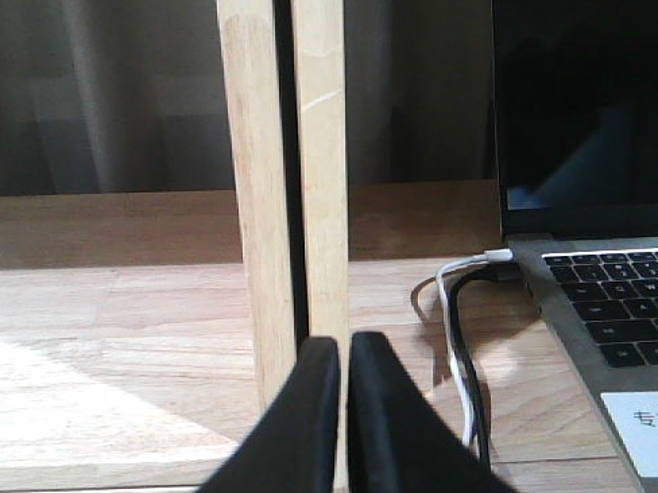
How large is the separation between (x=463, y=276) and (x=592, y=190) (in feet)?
0.40

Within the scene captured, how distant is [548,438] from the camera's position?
1.066 feet

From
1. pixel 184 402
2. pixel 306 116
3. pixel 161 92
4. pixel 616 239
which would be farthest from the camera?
pixel 161 92

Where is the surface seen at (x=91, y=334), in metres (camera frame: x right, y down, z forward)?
(-0.141, 0.052, 0.403)

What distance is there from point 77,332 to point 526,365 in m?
0.26

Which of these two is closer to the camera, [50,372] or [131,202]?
[50,372]

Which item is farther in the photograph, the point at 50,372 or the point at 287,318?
the point at 50,372

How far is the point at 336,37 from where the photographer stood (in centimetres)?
22.7

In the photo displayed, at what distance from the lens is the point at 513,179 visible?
18.19 inches

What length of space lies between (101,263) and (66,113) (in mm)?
221

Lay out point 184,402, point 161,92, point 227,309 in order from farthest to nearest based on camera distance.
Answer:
point 161,92 → point 227,309 → point 184,402

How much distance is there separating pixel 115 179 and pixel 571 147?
1.386ft

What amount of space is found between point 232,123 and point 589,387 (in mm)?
222

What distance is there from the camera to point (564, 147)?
1.509 feet

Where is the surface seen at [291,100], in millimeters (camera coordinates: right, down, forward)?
(-14, -55, 247)

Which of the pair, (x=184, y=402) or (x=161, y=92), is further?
(x=161, y=92)

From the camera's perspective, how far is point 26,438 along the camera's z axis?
33.3cm

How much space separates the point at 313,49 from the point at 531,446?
0.22m

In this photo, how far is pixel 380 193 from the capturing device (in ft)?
1.88

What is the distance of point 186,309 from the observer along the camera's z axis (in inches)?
16.63

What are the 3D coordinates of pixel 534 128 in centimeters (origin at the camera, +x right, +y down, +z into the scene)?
(14.3, -8.2, 45.9)

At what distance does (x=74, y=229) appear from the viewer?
52.5 centimetres

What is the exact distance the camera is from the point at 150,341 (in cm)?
39.5
